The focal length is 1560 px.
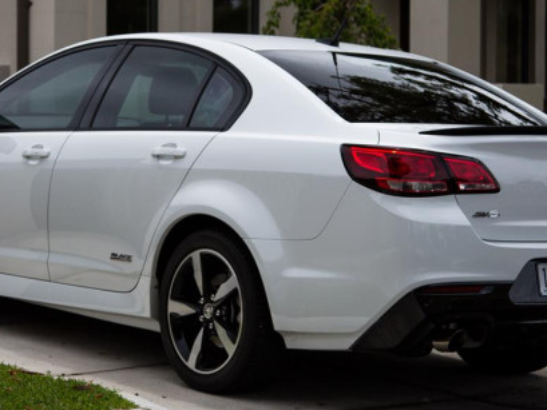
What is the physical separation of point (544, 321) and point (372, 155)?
995mm

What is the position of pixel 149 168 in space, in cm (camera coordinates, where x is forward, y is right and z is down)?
(733, -58, -17)

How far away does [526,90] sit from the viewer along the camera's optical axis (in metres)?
15.4

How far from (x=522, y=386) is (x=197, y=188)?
6.40 ft

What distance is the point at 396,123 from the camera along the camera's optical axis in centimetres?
671

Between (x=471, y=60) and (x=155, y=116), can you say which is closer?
(x=155, y=116)

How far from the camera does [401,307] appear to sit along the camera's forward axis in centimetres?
635

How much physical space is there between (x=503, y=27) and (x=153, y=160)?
46.2 ft

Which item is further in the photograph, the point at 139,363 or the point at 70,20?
the point at 70,20

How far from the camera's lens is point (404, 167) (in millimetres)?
6364

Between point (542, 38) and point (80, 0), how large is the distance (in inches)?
321

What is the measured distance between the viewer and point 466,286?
6.33 meters

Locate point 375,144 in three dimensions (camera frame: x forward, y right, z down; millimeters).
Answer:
(6459, 420, -249)

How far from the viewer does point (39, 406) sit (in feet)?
20.6

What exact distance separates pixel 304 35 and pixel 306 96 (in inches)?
308

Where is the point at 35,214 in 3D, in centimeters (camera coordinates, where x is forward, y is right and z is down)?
(797, -122, 5)

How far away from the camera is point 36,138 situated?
809 cm

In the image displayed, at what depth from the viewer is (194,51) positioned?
25.0 ft

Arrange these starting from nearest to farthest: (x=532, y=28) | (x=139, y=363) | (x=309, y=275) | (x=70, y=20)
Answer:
1. (x=309, y=275)
2. (x=139, y=363)
3. (x=70, y=20)
4. (x=532, y=28)

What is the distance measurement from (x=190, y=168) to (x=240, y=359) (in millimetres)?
918

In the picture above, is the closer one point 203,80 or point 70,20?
point 203,80

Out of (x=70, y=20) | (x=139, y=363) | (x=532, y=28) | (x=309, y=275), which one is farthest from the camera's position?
(x=532, y=28)

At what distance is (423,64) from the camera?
7.90 meters
